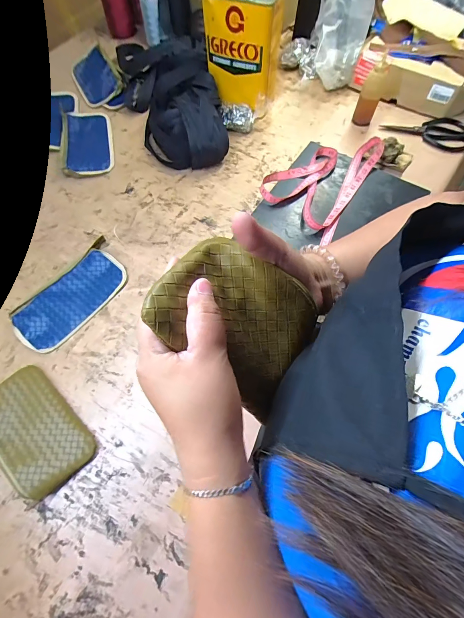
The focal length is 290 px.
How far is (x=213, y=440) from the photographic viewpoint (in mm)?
186

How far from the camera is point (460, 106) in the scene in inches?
28.83

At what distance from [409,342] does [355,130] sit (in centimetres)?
75.4

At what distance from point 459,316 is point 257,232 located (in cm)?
13.5

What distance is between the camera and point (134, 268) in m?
0.61

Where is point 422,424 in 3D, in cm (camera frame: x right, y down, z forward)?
(10.2, 6.2, 15.6)

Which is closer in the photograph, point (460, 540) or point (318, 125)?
point (460, 540)

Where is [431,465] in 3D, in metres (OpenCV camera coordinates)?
(0.098, 0.077, 0.143)

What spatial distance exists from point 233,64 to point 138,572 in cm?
98.3

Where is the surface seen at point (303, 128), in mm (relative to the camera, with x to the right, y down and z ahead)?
(185, -468, 754)

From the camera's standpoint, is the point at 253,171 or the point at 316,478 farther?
the point at 253,171

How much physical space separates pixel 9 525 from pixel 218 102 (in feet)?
2.97

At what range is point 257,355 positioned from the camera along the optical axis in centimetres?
23.9

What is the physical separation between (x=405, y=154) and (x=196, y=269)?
0.73 meters

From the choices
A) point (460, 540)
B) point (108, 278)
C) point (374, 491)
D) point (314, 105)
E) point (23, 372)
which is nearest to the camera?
point (460, 540)

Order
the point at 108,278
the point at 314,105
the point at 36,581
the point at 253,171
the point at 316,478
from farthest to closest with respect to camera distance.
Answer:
the point at 314,105
the point at 253,171
the point at 108,278
the point at 36,581
the point at 316,478

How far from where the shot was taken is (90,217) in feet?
2.16

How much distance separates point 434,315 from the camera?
0.616ft

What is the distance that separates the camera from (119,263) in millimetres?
604

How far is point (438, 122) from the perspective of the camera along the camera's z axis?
736 mm

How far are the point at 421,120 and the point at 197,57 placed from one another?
576 mm

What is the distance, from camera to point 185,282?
0.21 m

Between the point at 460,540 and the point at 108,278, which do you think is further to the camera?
the point at 108,278
